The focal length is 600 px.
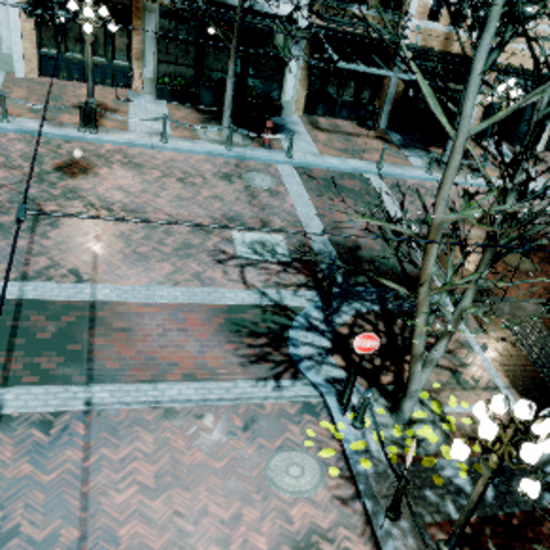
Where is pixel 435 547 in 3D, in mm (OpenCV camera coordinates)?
(2535, 4313, 8817)

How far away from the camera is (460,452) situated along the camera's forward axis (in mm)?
6529

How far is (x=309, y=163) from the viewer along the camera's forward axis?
837 inches

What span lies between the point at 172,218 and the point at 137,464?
823 cm

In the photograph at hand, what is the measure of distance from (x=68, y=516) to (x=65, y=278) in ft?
19.9

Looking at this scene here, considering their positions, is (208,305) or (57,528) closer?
(57,528)

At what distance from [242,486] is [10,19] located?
60.1 ft

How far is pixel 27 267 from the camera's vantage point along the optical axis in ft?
45.5

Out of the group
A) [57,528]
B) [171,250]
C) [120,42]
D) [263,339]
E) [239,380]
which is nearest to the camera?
[57,528]

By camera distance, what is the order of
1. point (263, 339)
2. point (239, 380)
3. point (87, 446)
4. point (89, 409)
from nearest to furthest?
1. point (87, 446)
2. point (89, 409)
3. point (239, 380)
4. point (263, 339)

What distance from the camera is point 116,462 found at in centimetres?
977

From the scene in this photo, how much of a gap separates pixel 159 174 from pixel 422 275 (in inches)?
449

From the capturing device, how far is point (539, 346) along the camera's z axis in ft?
46.0

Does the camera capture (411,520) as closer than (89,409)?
Yes

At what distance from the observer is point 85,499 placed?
9.12 m

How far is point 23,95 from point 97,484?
15.8 metres

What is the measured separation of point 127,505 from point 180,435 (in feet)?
5.17

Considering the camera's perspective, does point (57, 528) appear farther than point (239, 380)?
No

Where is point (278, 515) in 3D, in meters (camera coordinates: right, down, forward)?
(0.09, 3.80, 9.21)

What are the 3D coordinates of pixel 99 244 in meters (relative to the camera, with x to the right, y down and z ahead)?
(-3.90, -0.56, 15.08)

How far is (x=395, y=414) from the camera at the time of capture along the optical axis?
11071 mm

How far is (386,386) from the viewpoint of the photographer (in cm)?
1194

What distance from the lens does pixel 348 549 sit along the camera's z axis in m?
8.81
